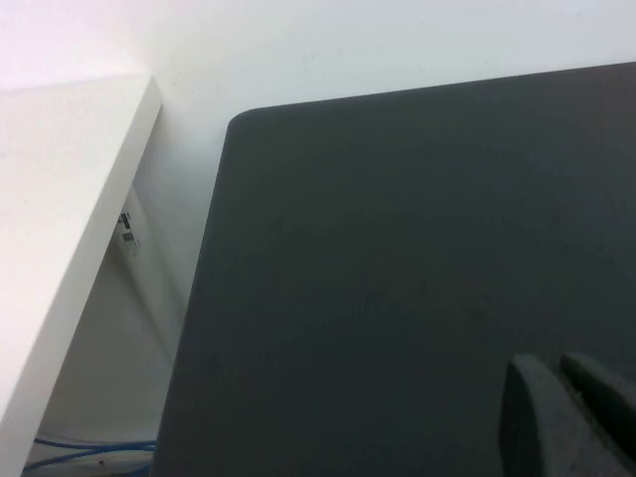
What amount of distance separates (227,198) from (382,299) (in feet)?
0.563

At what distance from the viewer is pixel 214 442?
13.38 inches

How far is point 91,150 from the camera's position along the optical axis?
1.596 ft

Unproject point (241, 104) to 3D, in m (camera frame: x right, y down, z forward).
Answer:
(-0.075, -0.135, 0.583)

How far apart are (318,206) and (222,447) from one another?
0.220m

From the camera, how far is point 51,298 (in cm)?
36.5

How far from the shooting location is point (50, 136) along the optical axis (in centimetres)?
51.1

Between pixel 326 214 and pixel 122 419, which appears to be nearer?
pixel 326 214

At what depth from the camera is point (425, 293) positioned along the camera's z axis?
42.1cm

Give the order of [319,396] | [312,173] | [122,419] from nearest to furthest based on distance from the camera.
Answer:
[319,396] < [312,173] < [122,419]

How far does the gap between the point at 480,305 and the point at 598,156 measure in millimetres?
186

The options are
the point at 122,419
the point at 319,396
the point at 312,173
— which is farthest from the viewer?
the point at 122,419

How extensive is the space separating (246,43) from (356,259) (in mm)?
234

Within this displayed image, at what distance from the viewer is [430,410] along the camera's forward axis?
1.137ft

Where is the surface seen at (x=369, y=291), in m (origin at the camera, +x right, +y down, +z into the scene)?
(0.035, 0.033, 0.428)

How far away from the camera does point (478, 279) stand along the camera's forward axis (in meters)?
0.426

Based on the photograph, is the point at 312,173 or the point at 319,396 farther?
the point at 312,173

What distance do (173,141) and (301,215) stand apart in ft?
0.626

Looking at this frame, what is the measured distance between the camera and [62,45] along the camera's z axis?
1.777ft

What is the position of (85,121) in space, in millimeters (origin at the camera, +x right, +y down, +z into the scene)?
(-202, -106, 525)

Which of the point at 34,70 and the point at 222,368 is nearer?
the point at 222,368

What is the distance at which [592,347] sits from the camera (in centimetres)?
37.8

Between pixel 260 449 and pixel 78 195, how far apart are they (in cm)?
23.3
